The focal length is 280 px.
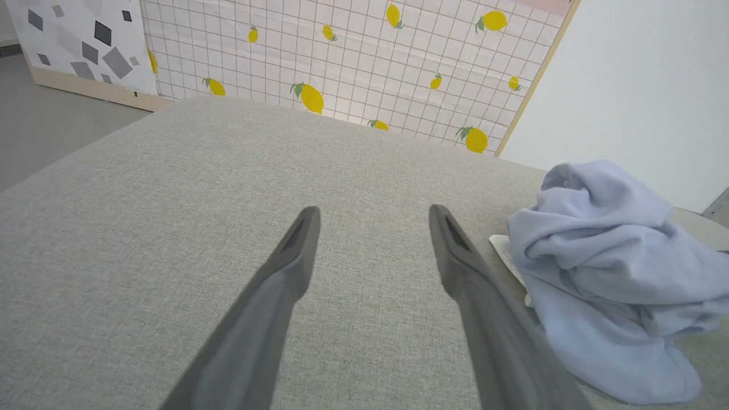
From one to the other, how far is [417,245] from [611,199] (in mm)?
145

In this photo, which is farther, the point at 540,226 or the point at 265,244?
the point at 265,244

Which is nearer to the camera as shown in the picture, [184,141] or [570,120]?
[184,141]

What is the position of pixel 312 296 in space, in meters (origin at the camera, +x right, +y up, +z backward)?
(-0.036, -0.071, -0.196)

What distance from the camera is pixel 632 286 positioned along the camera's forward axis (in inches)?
6.43

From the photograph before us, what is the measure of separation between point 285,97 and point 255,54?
0.155 meters

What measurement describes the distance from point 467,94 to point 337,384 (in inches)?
35.77

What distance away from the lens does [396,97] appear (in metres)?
0.908

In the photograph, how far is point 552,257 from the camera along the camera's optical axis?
0.206 meters

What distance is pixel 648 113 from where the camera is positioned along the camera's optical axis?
3.348 ft

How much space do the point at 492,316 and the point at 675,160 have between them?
167.5cm

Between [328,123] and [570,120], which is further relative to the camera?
[570,120]

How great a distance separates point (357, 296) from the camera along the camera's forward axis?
0.661ft

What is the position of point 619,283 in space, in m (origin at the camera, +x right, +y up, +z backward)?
(0.158, -0.055, -0.166)

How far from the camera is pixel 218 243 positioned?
21.3 cm

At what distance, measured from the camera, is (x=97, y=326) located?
157 millimetres

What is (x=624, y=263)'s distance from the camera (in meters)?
0.161

